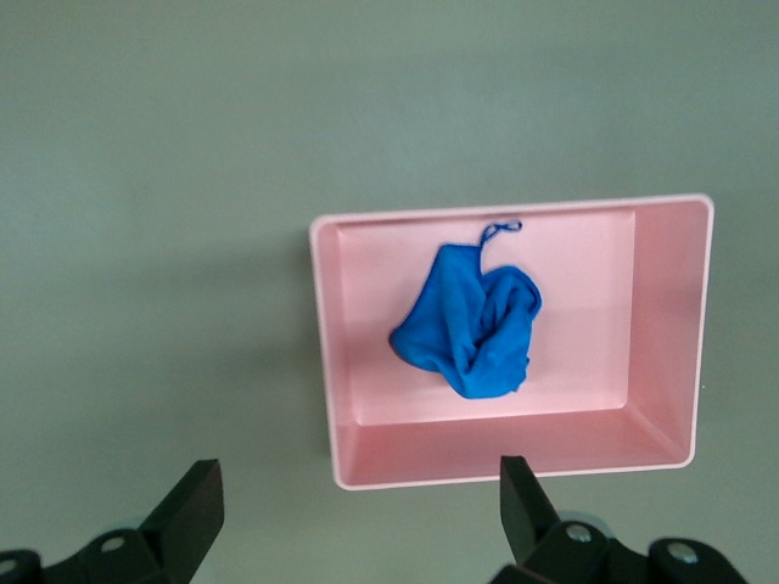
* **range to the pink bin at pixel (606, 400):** 51.4 centimeters
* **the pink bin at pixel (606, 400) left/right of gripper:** right
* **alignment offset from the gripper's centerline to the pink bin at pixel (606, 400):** right: 24.9 centimeters; down: 9.8 centimeters
